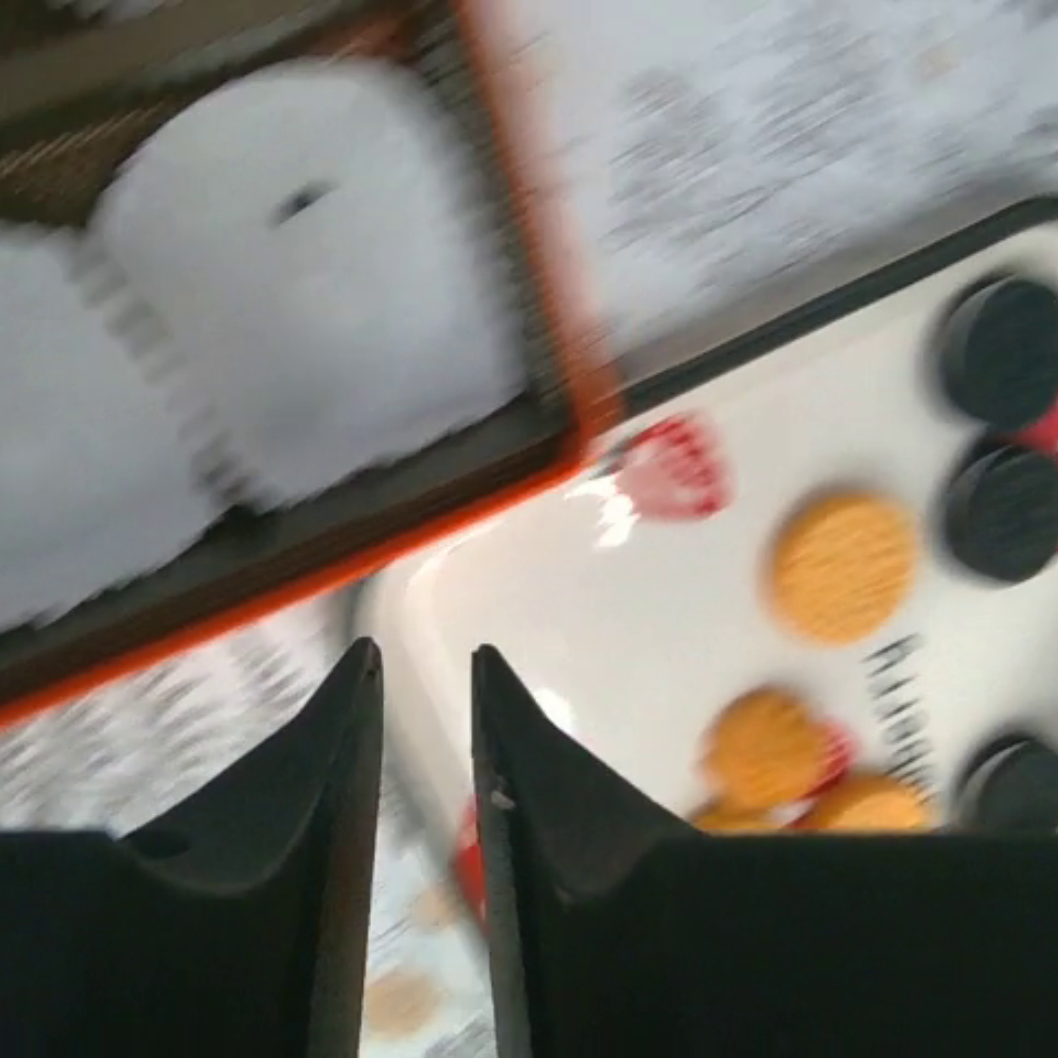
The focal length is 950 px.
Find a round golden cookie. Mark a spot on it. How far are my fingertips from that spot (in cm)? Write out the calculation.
Where the fingertips would meet: pixel (429, 659), depth ≈ 14.9 cm
Round golden cookie: pixel (845, 556), depth ≈ 28.7 cm
Forward = object depth − fingertip depth = 28.7 − 14.9 = 13.8 cm
Right of the fingertips ≈ 12.4 cm
Down from the fingertips ≈ -1.3 cm
Straight-line distance = √(forward² + right² + down²) = √(13.8² + 12.4² + (-1.3)²) = 18.6 cm
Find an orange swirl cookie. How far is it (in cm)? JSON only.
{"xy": [869, 803], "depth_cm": 31.8}
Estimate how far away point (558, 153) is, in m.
0.24
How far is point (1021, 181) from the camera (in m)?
0.28
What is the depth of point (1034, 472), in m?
0.30
